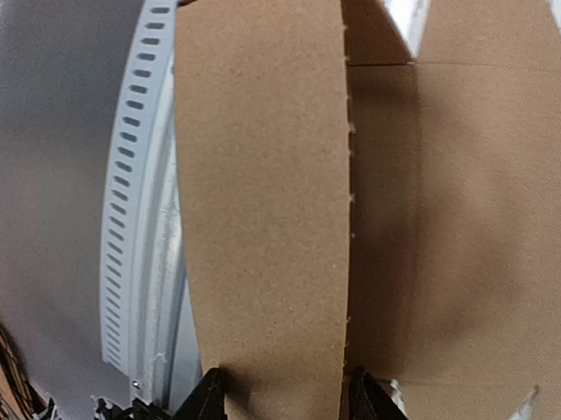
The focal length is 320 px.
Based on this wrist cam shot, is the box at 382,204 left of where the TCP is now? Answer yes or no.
No.
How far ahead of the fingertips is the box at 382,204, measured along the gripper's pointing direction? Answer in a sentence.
Moving straight along its axis, the tool tip reaches the level of the box at 382,204 after 7.8 centimetres.
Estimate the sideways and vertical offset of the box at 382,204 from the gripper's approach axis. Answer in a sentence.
The sideways and vertical offset from the gripper's axis to the box at 382,204 is 4.8 centimetres to the right and 2.8 centimetres up.
